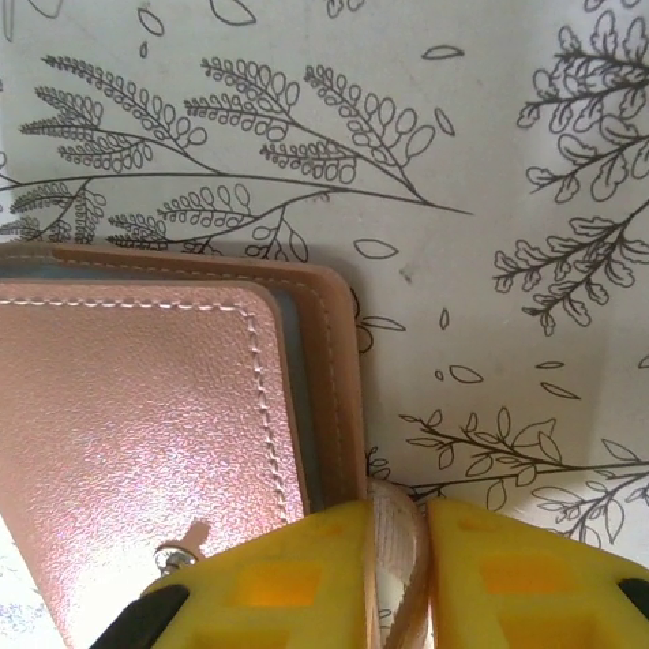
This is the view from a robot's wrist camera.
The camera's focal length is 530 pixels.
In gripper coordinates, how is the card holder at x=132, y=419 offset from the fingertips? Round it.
left by 4 cm / up by 2 cm / back by 0 cm
